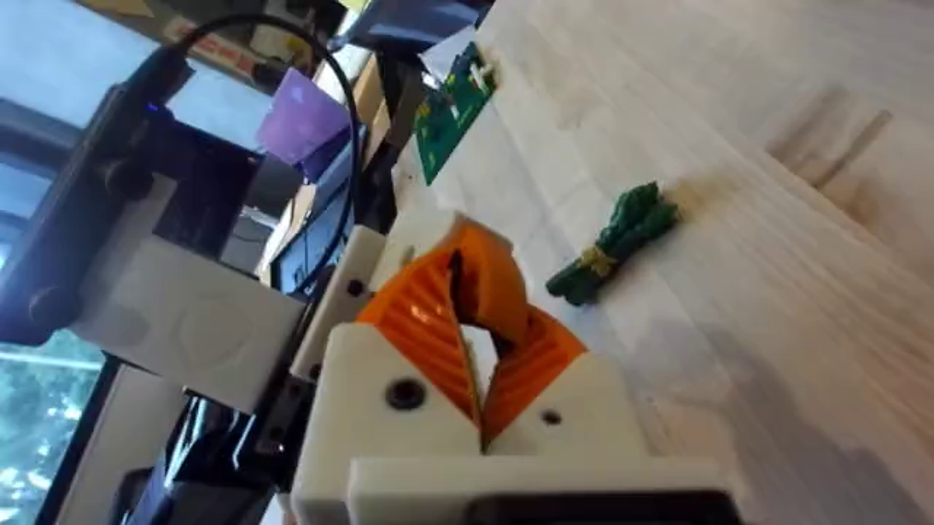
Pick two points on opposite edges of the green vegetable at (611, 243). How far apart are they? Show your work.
Physical size ≈ 9.8 cm
Endpoints: (555, 296), (663, 195)
Size in pixels = √((663 - 555)² + (296 - 195)²) = 148 px
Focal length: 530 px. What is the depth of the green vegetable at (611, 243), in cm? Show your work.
Distance from the camera = focal length · physical size / size in pixels = 530 · 9.8 / 148 = 35.1 cm
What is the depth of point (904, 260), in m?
0.226
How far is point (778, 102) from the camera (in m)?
0.306
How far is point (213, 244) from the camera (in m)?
2.086
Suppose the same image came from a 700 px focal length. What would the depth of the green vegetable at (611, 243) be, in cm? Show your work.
Distance from the camera = focal length · physical size / size in pixels = 700 · 9.8 / 148 = 46.4 cm
